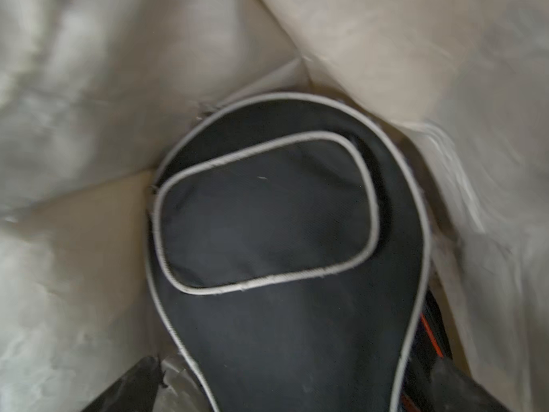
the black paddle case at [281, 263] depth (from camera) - 172 millimeters
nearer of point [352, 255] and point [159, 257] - Point [352, 255]
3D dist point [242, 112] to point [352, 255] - 112 millimeters
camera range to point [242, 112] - 183 millimeters
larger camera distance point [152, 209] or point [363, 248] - Point [152, 209]
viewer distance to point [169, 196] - 197 millimeters
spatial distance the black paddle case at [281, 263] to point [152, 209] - 106 millimeters
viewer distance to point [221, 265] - 184 millimeters
